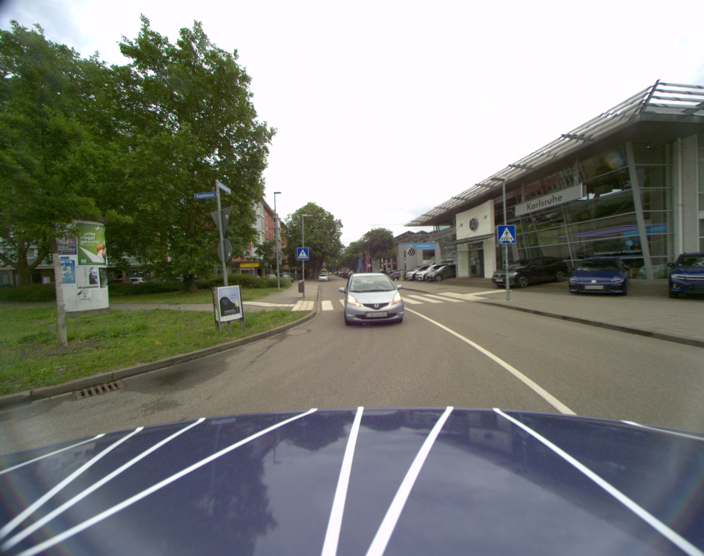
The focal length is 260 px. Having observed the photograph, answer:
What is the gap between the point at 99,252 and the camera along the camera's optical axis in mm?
11345

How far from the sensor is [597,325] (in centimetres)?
650

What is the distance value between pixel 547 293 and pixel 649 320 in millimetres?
6066

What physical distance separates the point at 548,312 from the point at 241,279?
84.4 ft

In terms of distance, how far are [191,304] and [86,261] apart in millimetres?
5277

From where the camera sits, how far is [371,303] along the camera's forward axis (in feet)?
23.5

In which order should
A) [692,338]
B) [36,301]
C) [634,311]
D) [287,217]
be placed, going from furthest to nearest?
[287,217] > [36,301] > [634,311] > [692,338]

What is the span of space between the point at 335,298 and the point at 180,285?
1733 cm

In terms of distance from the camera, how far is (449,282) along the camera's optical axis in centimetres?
2368

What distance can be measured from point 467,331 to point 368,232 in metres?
51.0

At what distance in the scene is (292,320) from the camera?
8.99 meters

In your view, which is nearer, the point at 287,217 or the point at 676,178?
the point at 676,178

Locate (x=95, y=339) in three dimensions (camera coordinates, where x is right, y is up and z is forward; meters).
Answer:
(-6.23, -1.50, 6.72)

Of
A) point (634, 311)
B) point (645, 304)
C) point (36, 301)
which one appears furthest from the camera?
point (36, 301)

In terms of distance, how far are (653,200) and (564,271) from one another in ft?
16.6

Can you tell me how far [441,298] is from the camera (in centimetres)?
1469

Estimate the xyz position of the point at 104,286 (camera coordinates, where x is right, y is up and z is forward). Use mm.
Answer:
(-10347, -374, 11525)

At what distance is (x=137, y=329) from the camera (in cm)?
856

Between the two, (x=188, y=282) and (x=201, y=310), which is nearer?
(x=201, y=310)

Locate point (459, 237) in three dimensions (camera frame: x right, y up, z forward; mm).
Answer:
(10310, 3852, 24715)

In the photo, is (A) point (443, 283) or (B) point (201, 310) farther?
(A) point (443, 283)

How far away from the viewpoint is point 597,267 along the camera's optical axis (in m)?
12.3

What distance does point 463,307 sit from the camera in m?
10.8
